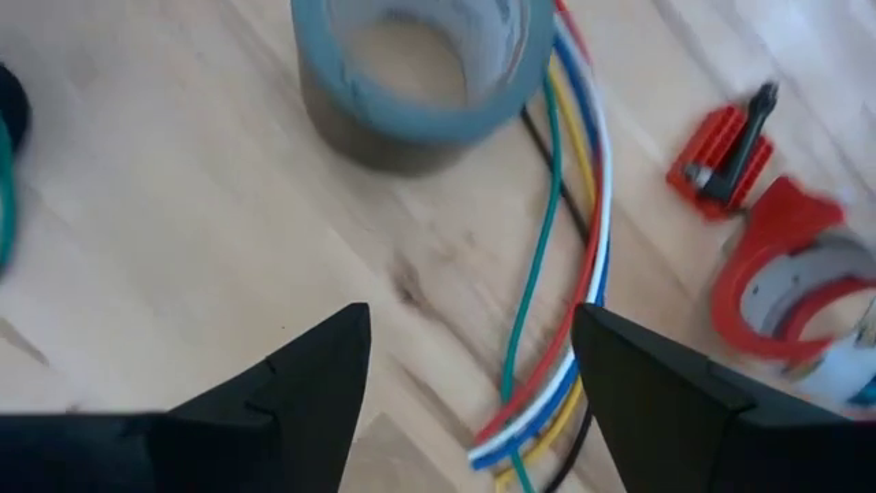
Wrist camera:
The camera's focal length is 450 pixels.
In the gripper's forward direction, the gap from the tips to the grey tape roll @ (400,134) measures 8 cm.
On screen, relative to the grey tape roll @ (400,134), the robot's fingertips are lower.
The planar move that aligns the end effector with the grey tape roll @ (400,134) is 2 cm left and 3 cm up.
